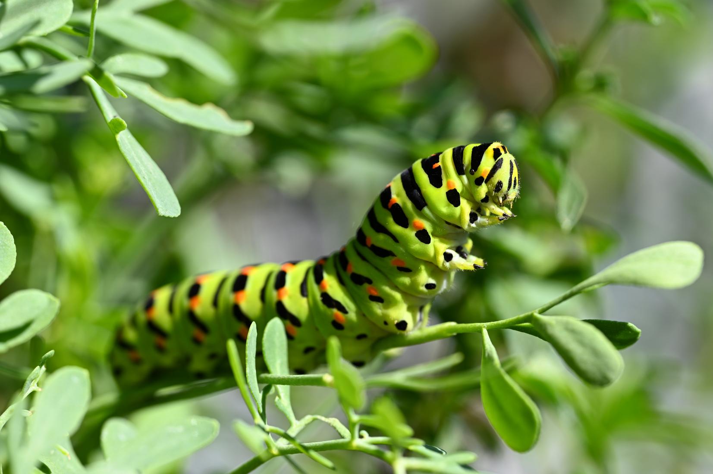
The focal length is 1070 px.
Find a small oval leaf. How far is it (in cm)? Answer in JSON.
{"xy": [507, 403], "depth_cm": 7.9}
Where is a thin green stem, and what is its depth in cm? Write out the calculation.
Location: (446, 332)
Edge pixels: (375, 344), (532, 314)
Apparent span = √((532 - 375)² + (344 - 314)²) = 160 px
Physical span ≈ 1.4 cm
Distance = focal length × physical span / apparent span = 1070 × 1.4 / 160 = 9.4 cm
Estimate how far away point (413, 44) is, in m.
0.14
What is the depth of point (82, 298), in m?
0.13
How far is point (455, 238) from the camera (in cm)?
10.4
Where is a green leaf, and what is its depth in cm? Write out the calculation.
Location: (161, 41)
Edge pixels: (77, 14), (234, 73)
Apparent span = √((234 - 77)² + (73 - 14)²) = 168 px
Physical span ≈ 1.6 cm
Distance = focal length × physical span / apparent span = 1070 × 1.6 / 168 = 10.2 cm
